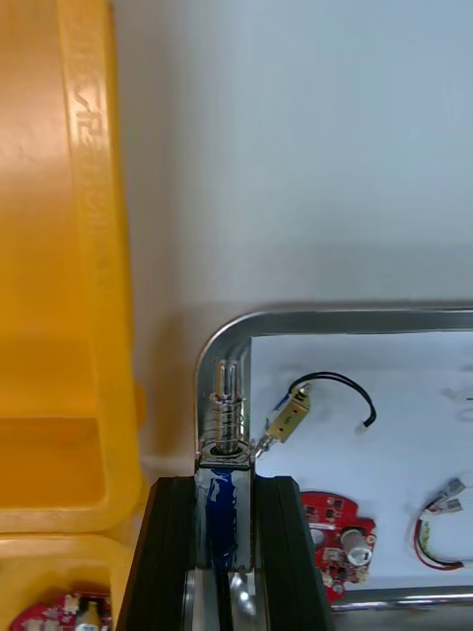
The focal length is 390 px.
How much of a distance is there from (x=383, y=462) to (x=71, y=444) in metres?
0.198

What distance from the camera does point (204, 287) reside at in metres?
0.218

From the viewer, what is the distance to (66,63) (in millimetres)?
124

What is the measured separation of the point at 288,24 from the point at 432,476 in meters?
0.286

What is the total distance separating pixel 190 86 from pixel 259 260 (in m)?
0.094

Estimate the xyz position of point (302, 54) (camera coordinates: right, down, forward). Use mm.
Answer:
(36, -122, 186)

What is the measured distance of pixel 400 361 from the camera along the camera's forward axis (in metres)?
0.235

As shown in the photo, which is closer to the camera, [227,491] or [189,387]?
[227,491]

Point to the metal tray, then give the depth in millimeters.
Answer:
(219, 342), 196 millimeters

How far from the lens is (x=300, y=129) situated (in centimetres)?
19.6

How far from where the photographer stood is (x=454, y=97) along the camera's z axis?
0.195 m

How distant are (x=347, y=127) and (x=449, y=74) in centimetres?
5.6

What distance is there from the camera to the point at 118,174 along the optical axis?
5.39 inches

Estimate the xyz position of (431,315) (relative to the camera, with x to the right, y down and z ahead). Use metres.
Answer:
(0.103, 0.005, 0.195)

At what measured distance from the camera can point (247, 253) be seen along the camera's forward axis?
0.214m

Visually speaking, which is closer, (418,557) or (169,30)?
(169,30)

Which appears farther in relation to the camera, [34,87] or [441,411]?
[441,411]

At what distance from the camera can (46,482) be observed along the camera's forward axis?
189 millimetres
